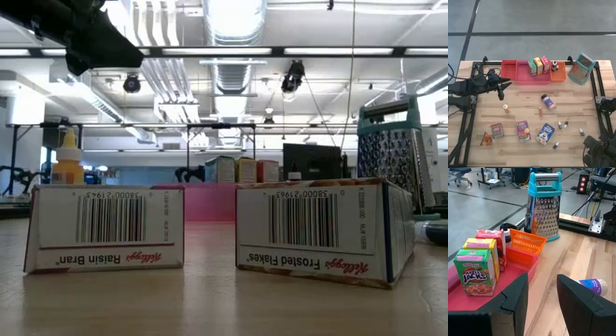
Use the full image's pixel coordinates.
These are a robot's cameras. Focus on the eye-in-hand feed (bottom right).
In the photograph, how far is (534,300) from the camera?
392 millimetres

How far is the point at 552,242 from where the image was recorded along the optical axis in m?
0.614

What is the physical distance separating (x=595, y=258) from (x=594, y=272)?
0.074 meters

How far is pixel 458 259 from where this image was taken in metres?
0.317

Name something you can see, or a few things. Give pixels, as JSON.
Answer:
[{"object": "orange mesh basket", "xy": [527, 242]}]

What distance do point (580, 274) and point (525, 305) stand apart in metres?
0.423

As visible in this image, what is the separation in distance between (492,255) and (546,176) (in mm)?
333

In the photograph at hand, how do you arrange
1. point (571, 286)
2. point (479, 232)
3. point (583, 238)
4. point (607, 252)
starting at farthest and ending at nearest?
point (583, 238), point (607, 252), point (479, 232), point (571, 286)

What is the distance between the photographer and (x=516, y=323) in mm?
63

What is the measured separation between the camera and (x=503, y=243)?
42.6 centimetres

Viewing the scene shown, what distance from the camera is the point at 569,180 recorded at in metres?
4.776

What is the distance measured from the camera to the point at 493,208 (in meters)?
3.026

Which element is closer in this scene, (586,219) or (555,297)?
(555,297)

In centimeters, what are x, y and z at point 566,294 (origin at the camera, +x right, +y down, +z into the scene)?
(2.0, 2.4, 8.6)

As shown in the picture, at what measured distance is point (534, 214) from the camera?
560mm

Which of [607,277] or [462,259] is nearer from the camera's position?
[462,259]

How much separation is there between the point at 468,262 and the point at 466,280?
57 millimetres

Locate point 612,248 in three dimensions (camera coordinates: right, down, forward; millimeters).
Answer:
(319, -16, 600)
